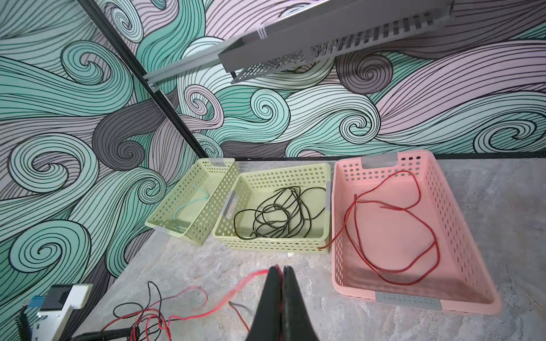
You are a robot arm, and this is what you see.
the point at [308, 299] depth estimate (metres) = 0.39
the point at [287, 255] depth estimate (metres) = 0.46
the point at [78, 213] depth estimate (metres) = 0.57
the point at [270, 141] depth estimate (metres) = 0.74
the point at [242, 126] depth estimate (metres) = 0.74
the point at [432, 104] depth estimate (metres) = 0.46
